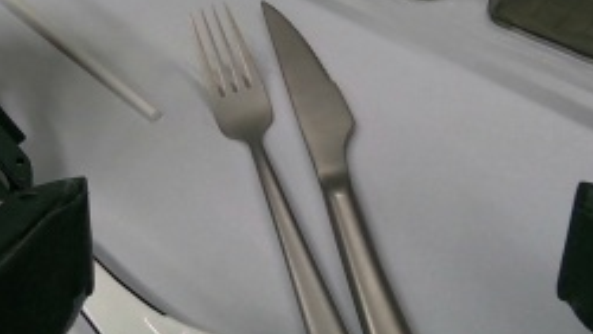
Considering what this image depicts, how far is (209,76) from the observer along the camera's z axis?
0.231 metres

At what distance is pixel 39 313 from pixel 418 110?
0.159 meters

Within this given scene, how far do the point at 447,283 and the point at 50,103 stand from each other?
19.2 centimetres

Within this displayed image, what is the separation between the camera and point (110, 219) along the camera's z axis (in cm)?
18.9

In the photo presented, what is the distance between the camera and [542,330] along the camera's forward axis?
14.4cm

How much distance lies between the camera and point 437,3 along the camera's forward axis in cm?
24.2

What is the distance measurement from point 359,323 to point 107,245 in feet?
0.301

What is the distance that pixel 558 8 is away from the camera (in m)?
0.200

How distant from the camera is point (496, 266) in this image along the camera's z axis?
15.7cm

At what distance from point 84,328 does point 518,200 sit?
0.145 metres

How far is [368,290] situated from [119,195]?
10.1cm

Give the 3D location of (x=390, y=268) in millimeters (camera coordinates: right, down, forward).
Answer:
(29, 31, 161)

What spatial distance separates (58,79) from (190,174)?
0.344ft

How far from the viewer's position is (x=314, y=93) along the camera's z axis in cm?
21.2

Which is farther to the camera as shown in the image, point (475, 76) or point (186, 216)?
point (475, 76)

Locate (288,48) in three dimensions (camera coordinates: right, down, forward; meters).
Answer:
(-0.004, -0.054, 0.233)

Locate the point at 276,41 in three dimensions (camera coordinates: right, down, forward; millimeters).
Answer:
(-10, -58, 237)

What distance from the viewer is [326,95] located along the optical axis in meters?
0.209

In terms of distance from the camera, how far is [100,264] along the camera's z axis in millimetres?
174

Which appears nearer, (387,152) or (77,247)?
(77,247)

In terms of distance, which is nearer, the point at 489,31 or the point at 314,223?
the point at 314,223

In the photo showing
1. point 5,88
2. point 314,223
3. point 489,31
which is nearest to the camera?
point 314,223

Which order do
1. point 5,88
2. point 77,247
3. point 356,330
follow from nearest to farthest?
point 77,247 < point 356,330 < point 5,88
